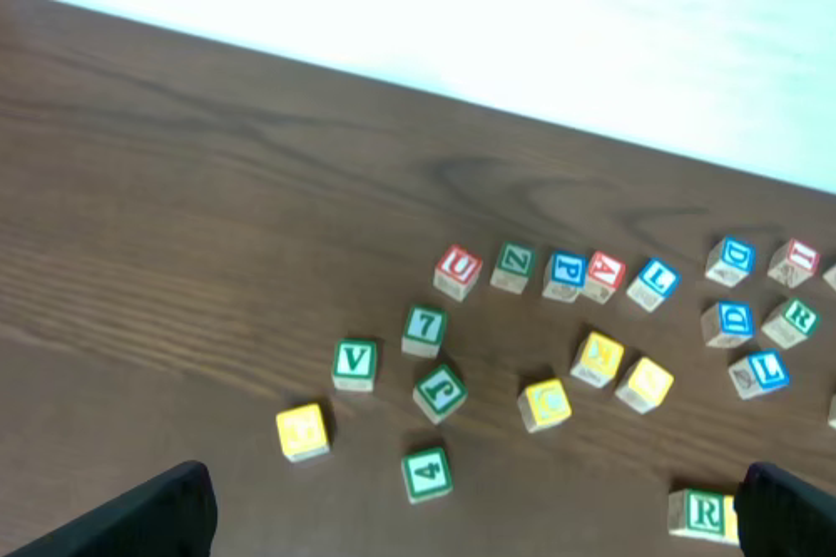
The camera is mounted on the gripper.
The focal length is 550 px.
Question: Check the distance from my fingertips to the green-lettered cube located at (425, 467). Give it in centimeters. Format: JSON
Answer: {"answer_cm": 30.5}

